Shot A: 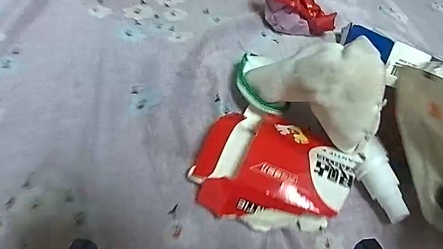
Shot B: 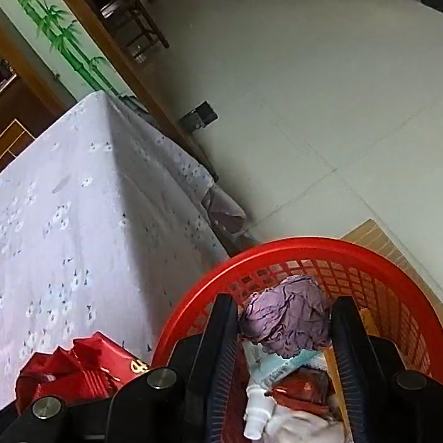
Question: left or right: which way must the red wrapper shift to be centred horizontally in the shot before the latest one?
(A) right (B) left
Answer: B

